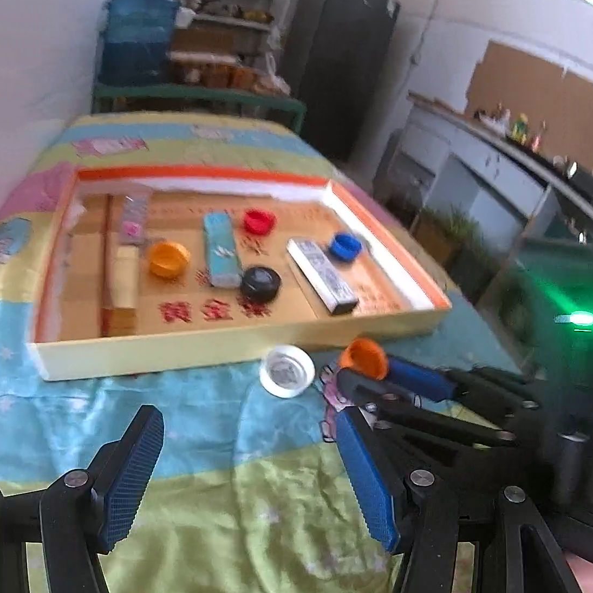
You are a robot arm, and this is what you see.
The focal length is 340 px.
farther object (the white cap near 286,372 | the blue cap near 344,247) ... the blue cap
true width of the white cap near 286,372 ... 3.2 centimetres
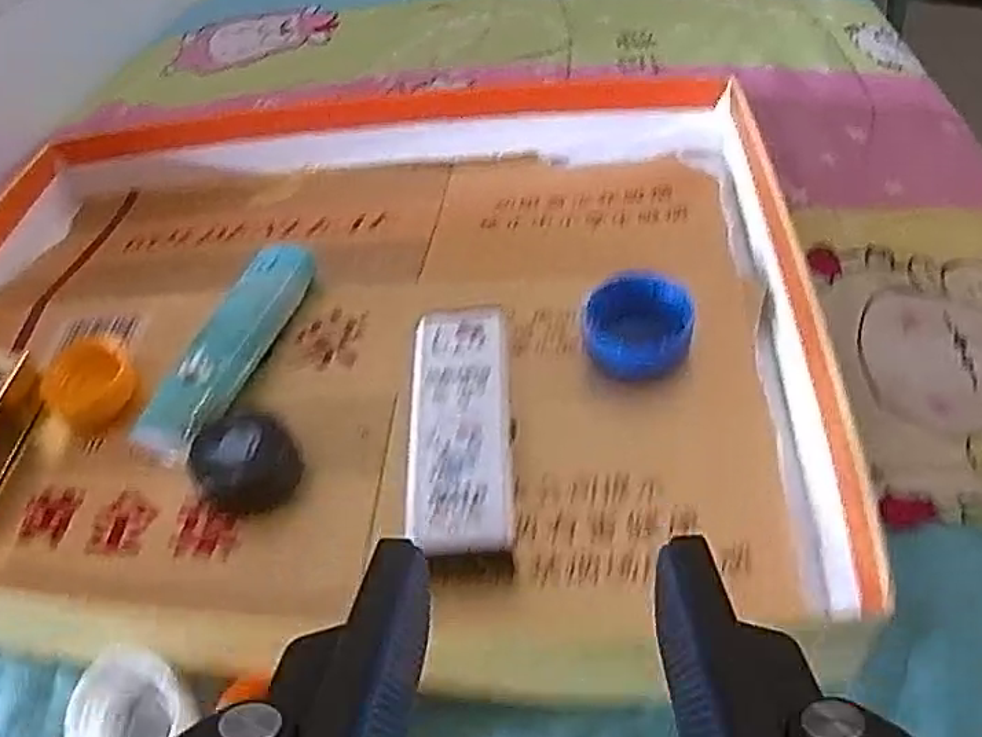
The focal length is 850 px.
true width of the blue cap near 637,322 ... 3.2 centimetres
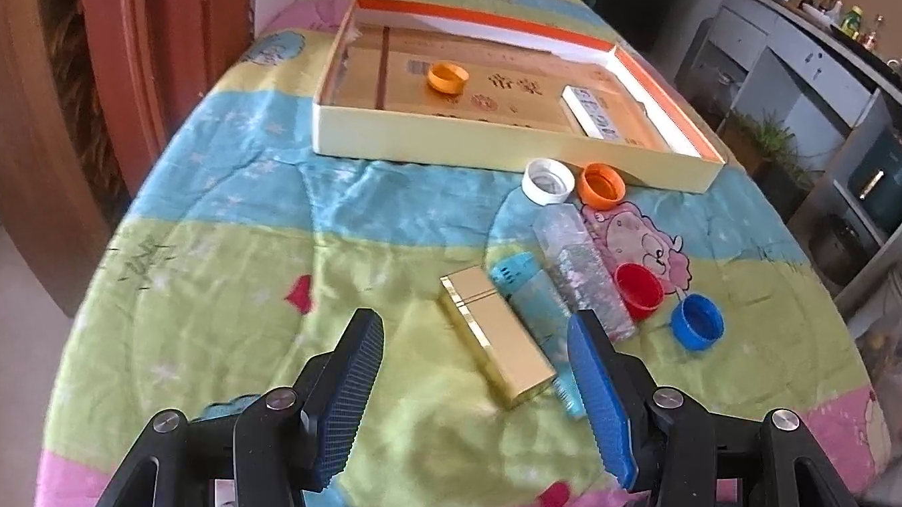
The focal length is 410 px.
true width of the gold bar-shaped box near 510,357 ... 2.3 centimetres
